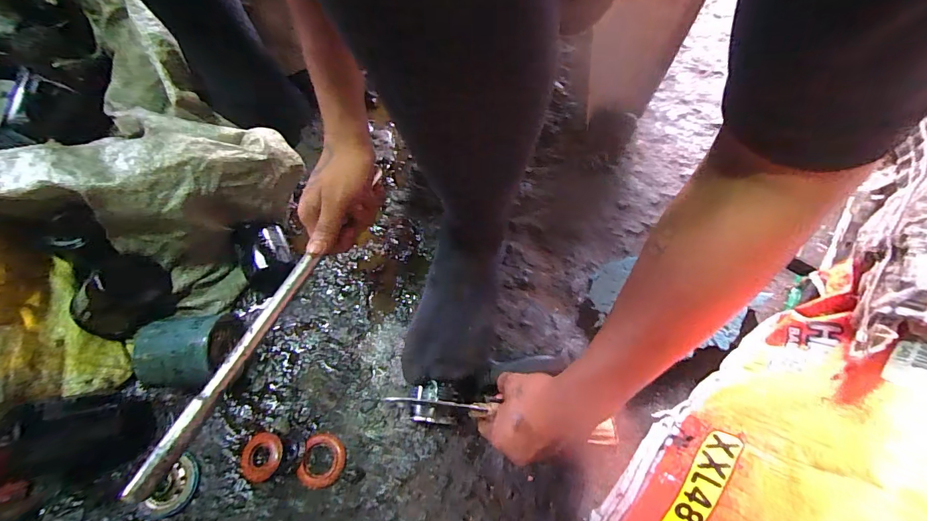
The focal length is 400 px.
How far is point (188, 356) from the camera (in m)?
0.417
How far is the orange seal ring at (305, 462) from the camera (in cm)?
45.3
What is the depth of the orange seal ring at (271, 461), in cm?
45.3
